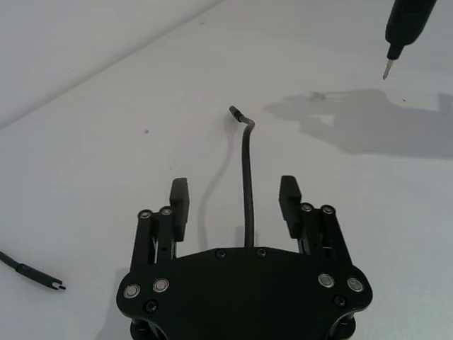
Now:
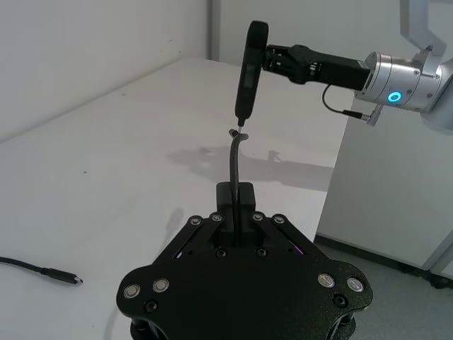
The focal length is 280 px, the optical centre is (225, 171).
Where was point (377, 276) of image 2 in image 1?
out of view
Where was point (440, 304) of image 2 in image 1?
out of view
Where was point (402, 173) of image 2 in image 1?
out of view
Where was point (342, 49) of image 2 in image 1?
out of view
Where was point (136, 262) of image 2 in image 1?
hidden
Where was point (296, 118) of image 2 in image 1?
out of view
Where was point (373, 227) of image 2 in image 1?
out of view
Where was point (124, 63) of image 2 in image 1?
out of view
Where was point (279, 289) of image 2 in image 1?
on the gripper
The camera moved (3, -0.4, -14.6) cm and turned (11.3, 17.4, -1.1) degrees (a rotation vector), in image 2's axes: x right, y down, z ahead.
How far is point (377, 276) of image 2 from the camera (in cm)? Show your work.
Match in image 1: out of view, so can't triangulate
Depth ≈ 113.7 cm
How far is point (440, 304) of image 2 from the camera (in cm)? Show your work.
Match in image 1: out of view, so can't triangulate
Depth ≈ 106.3 cm
